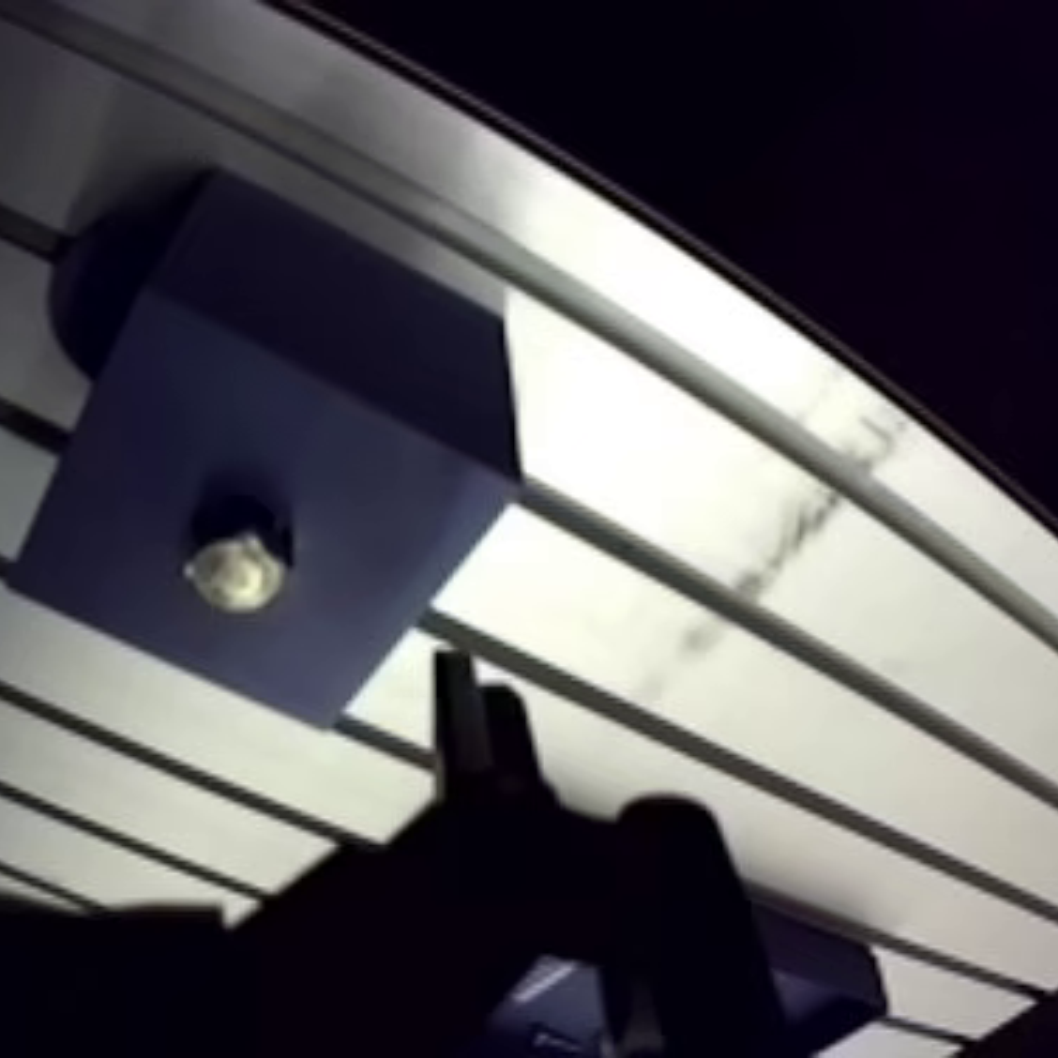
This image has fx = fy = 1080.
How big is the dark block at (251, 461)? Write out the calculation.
Physical size ≈ 9.6 cm
Edges: (161, 657), (353, 241)
Apparent size = √((353 − 161)² + (657 − 241)²) = 458 px
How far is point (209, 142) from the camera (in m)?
0.221
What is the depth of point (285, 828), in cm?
36.1
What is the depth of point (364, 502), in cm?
19.1
